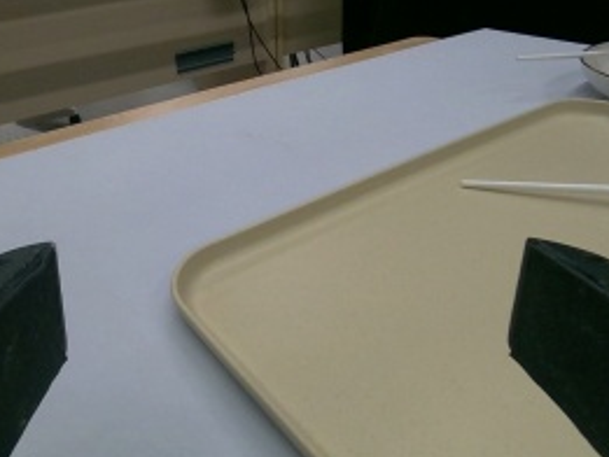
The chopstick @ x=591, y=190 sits 325 millimetres from the camera.
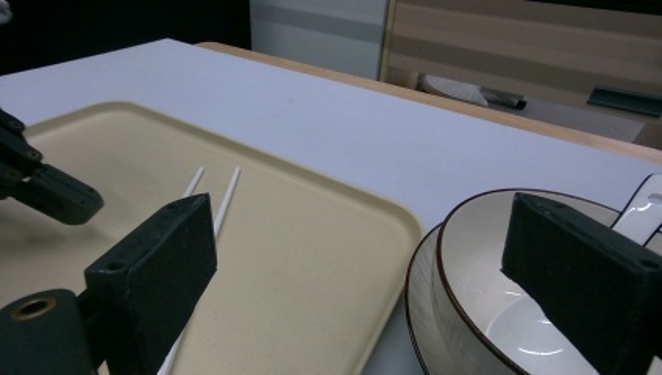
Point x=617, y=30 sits 1001 millimetres from the camera.
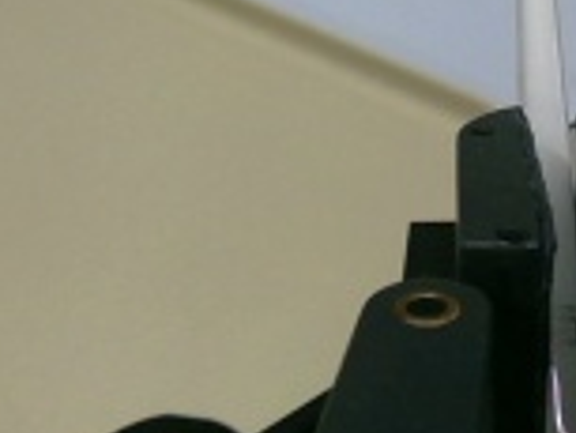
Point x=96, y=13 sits 353 millimetres from the camera.
